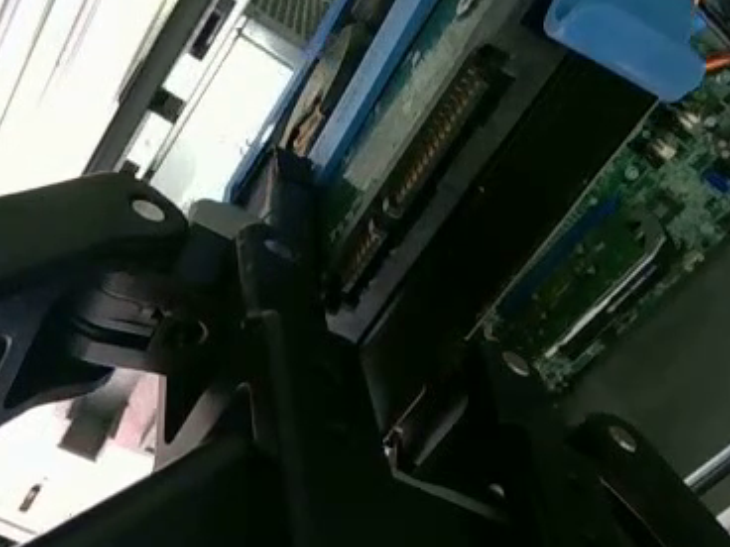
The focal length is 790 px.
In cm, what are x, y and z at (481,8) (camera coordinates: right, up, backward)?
(1.7, 3.9, -11.6)

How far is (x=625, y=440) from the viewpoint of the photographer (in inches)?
4.72

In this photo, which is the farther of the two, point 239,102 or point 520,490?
point 239,102

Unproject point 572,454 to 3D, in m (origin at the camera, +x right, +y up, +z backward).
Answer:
(0.026, -0.023, -0.101)

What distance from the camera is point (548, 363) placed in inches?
22.22

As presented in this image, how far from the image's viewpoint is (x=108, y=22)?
0.451 meters

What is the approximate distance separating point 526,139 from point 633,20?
0.021 metres

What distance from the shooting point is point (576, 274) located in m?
0.484

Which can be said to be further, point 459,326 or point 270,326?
point 459,326

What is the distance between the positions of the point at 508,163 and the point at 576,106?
0.040ft

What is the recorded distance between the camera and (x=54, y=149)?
49.0 cm

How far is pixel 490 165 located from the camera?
0.117m

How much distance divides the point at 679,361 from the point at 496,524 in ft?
1.431

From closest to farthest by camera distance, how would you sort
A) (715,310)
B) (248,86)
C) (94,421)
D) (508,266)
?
(508,266)
(248,86)
(715,310)
(94,421)

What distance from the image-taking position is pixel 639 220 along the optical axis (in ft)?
1.521

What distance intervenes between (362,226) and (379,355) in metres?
0.021

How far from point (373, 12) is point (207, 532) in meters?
0.127

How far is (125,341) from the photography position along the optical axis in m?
0.106

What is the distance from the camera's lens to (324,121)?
164mm

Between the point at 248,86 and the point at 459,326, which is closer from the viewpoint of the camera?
the point at 459,326

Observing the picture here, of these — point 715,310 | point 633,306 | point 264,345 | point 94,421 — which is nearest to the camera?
point 264,345

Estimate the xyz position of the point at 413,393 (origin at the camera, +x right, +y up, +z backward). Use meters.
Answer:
(0.008, -0.020, -0.129)
